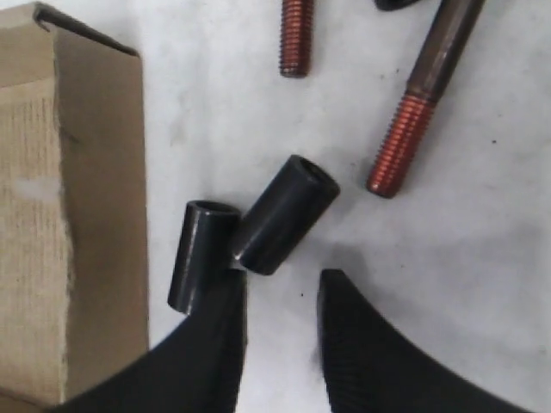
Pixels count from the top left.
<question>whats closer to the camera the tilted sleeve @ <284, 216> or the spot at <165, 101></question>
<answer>The tilted sleeve @ <284, 216>.</answer>
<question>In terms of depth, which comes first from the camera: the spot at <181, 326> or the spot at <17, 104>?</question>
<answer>The spot at <181, 326>.</answer>
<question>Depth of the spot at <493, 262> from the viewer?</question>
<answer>About 10.9 centimeters.</answer>
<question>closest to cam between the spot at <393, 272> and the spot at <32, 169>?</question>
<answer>The spot at <393, 272>.</answer>
